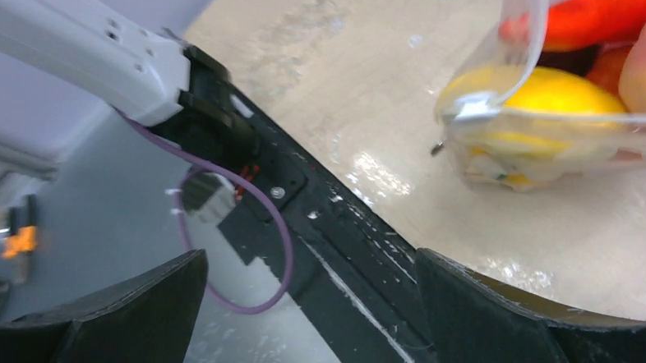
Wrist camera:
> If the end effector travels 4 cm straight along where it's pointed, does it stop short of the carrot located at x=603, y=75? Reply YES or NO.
YES
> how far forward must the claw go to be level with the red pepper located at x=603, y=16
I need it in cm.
10.1
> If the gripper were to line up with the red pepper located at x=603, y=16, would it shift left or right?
right
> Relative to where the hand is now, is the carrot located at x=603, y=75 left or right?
right
